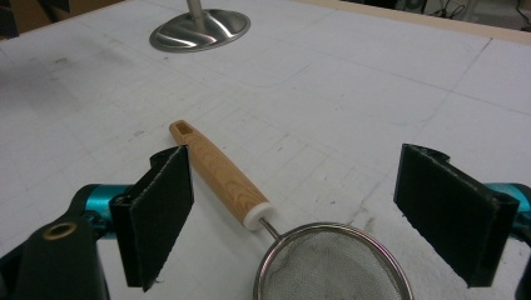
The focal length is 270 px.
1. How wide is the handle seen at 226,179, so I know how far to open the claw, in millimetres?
Maybe 21 mm.
